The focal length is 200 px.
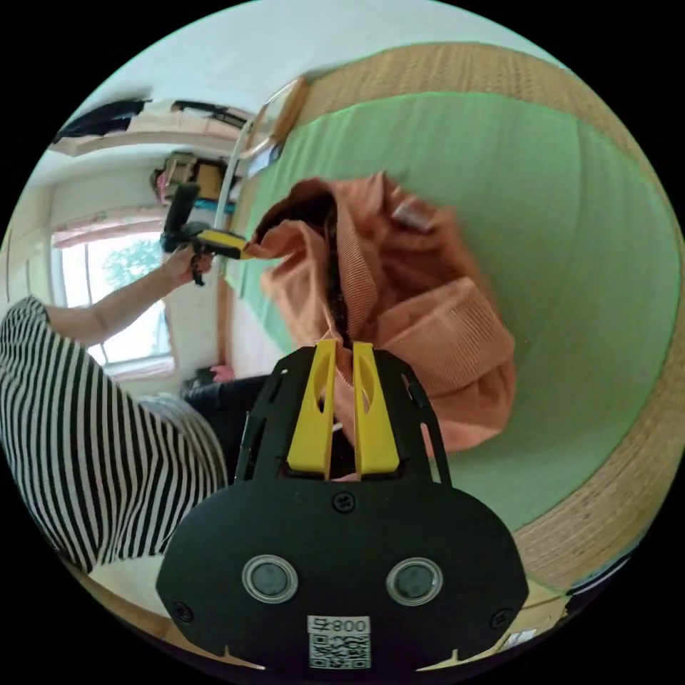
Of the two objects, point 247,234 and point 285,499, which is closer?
point 285,499

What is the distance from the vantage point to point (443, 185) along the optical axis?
0.636 ft

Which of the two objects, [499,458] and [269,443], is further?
[499,458]

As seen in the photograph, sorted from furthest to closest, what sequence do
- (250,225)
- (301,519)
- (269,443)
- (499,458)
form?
(250,225)
(499,458)
(269,443)
(301,519)

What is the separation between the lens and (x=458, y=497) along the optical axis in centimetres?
4.4

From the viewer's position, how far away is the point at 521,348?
171 mm

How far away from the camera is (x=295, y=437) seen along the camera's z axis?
67 millimetres

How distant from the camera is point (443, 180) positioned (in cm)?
19.2

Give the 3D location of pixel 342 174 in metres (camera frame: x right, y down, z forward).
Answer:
(-0.006, -0.328, 0.297)

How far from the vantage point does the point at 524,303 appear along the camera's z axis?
16.2 centimetres

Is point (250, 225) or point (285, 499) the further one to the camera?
point (250, 225)

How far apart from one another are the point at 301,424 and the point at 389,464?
3.5cm

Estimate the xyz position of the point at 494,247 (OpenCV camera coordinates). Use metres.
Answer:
(0.168, -0.113, 0.174)

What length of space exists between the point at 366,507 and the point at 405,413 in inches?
1.60

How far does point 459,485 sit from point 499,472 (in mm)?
62

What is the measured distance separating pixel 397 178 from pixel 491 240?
17.0 cm

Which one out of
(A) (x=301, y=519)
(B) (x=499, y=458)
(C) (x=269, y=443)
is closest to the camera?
(A) (x=301, y=519)

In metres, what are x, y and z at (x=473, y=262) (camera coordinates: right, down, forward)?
(0.149, -0.099, 0.195)

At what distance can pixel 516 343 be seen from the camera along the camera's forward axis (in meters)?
0.176

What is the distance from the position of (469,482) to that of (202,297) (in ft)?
12.043

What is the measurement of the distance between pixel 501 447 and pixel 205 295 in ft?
12.049

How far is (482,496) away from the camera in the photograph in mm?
201

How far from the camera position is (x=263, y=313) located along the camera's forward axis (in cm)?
58.8
